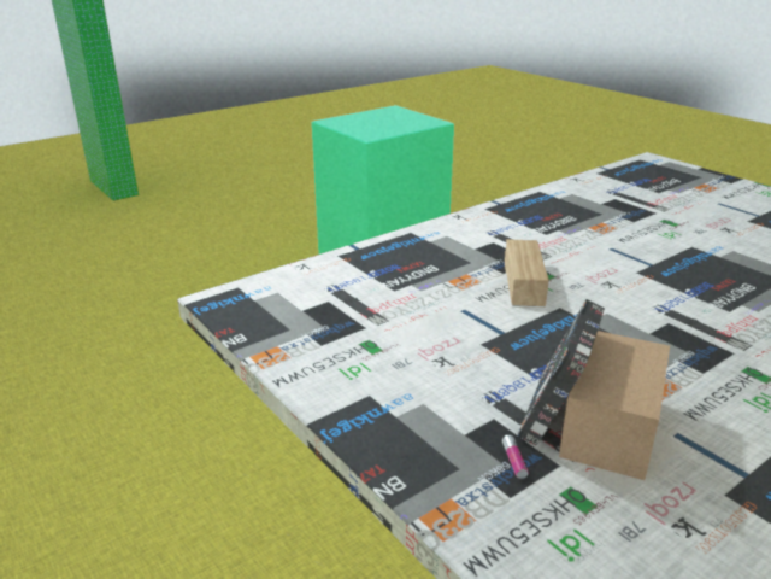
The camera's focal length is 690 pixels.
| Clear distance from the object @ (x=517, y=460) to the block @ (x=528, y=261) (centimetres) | 25.3 |
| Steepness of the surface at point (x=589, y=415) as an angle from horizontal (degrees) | 90 |
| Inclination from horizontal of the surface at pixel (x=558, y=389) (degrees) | 90 |
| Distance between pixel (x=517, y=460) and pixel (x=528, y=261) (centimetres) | 34.0 |
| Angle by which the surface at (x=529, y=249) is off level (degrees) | 0 |
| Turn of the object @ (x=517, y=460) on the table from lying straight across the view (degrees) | 83 |
